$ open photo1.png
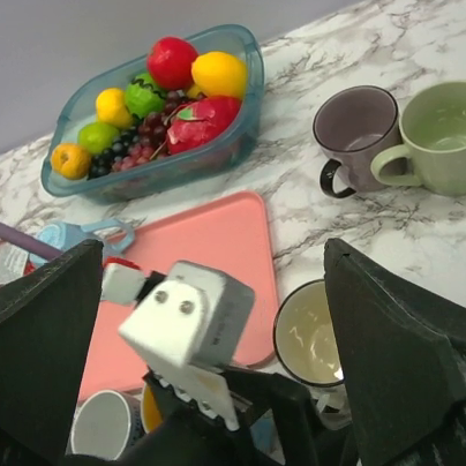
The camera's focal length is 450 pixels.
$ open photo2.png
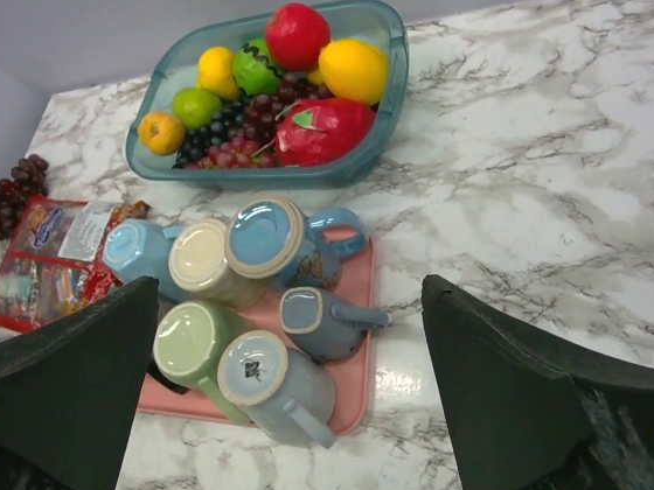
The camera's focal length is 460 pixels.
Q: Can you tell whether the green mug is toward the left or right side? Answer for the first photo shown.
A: Right
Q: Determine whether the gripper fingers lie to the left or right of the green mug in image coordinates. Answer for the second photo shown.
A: Right
